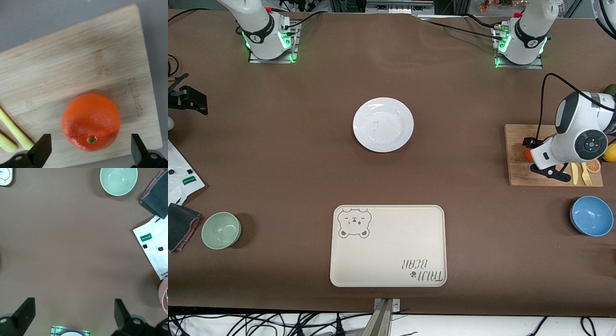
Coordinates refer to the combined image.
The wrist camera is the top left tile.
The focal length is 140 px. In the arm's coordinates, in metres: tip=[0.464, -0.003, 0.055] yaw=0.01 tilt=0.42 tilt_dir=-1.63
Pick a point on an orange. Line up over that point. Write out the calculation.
Orange: at (91, 121)
Spot straight below the gripper: (91, 136)
Gap right in the picture ≈ 0.001 m
Gap up in the picture ≈ 0.025 m
Picture right, in the arm's axes = (cos(yaw), sin(yaw)) = (cos(0.01), sin(0.01)) = (1.000, 0.010)
Picture up, in the arm's axes = (-sin(yaw), cos(yaw)) = (-0.010, 1.000)
Move = gap right × picture right + gap up × picture up = 0.001 × (1.000, 0.010) + 0.025 × (-0.010, 1.000) = (0.001, 0.025) m
Goal = tip + move = (0.464, -0.003) + (0.001, 0.025) = (0.465, 0.022) m
Length of the move = √(0.001² + 0.025²) = 0.025 m
Lined up before moving (within 0.02 m)? 0.025 ≥ 0.02, so no
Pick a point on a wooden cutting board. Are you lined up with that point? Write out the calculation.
Wooden cutting board: at (74, 63)
Spot straight below the gripper: (91, 136)
Gap right in the picture ≈ -0.022 m
Gap up in the picture ≈ 0.075 m
Picture right, in the arm's axes = (cos(yaw), sin(yaw)) = (cos(0.01), sin(0.01)) = (1.000, 0.010)
Picture up, in the arm's axes = (-sin(yaw), cos(yaw)) = (-0.010, 1.000)
Move = gap right × picture right + gap up × picture up = -0.022 × (1.000, 0.010) + 0.075 × (-0.010, 1.000) = (-0.023, 0.075) m
Goal = tip + move = (0.464, -0.003) + (-0.023, 0.075) = (0.441, 0.072) m
Length of the move = √((-0.023)² + 0.075²) = 0.078 m
Lined up (within 0.02 m)? 0.078 ≥ 0.02, so no
